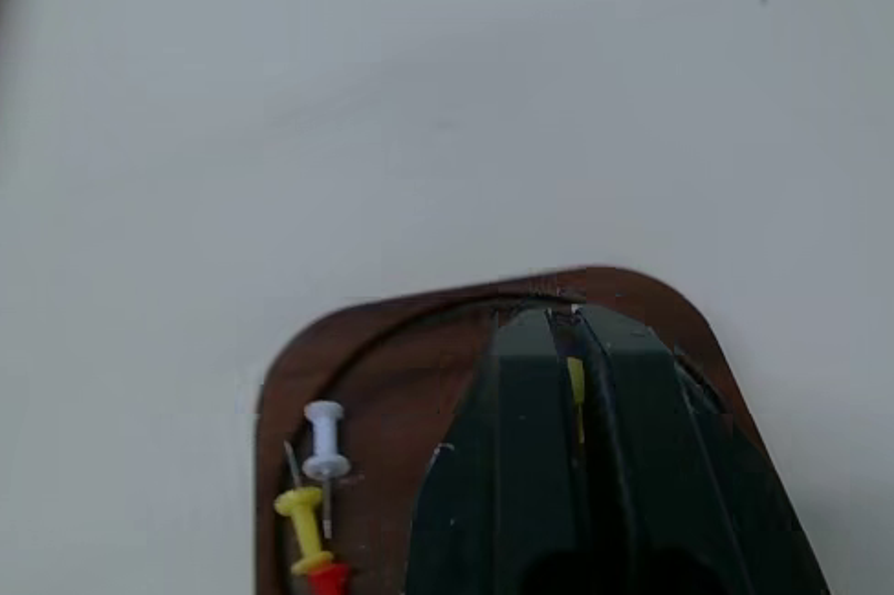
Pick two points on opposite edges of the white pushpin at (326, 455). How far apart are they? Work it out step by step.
True size ≈ 2.3 cm
Opposite edges: (326, 401), (326, 537)
Size in pixels = 537 - 401 = 136 px
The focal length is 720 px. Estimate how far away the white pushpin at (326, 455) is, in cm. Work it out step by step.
Depth = focal length × true size / size in pixels = 720 × 2.3 / 136 = 12.2 cm
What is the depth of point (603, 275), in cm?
15.2
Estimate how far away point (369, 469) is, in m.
0.126
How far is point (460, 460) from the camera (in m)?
0.065
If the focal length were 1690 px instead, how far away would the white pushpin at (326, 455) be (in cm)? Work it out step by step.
Depth = focal length × true size / size in pixels = 1690 × 2.3 / 136 = 28.6 cm
